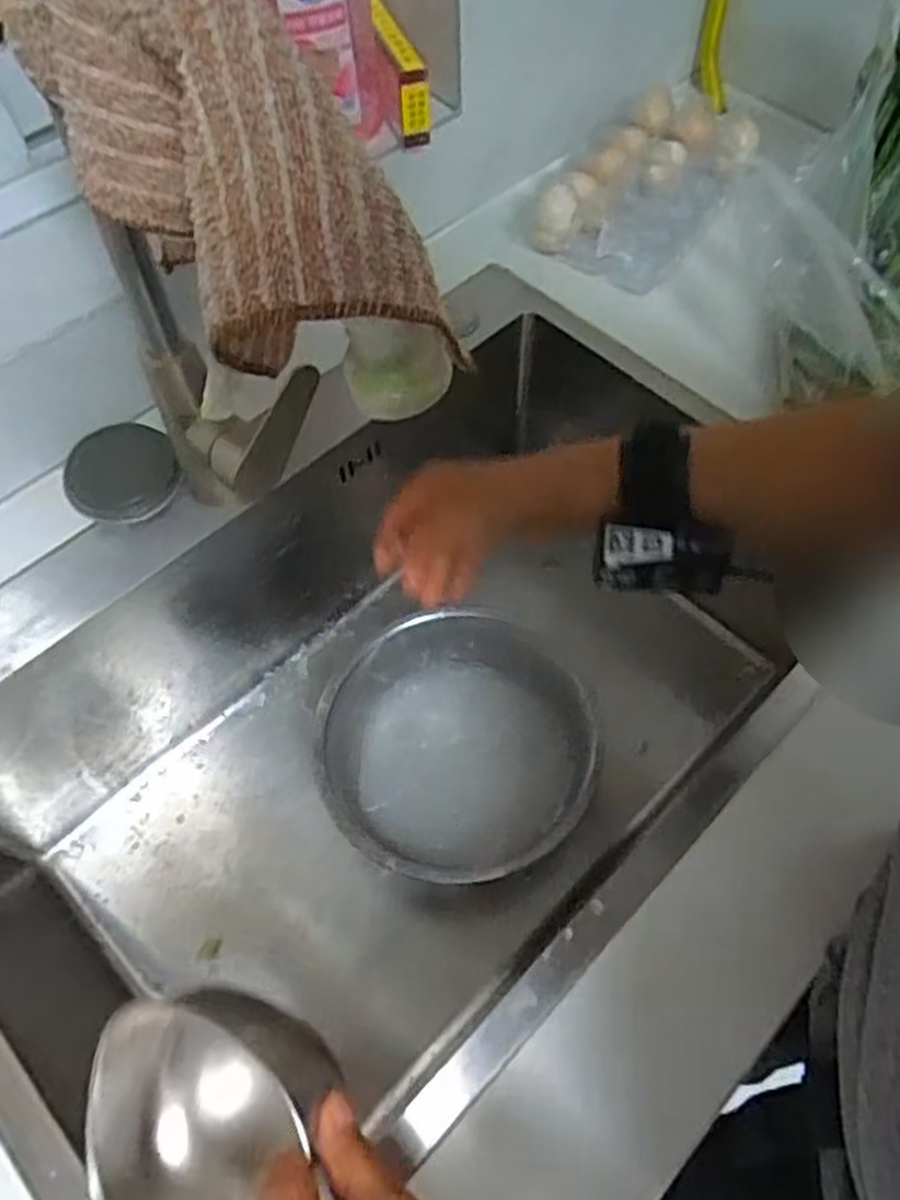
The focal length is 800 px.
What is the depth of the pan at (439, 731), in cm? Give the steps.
Opposite edges: (314, 749), (600, 749)
True size ≈ 24.0 cm
Apparent size = 600 − 314 = 286 px
Distance = focal length × true size / apparent size = 800 × 24.0 / 286 = 67.1 cm
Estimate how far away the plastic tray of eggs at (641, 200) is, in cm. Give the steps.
Opposite edges: (702, 94), (573, 266)
True size ≈ 19.8 cm
Apparent size = √((702 − 573)² + (266 − 94)²) = 215 px
Distance = focal length × true size / apparent size = 800 × 19.8 / 215 = 73.7 cm
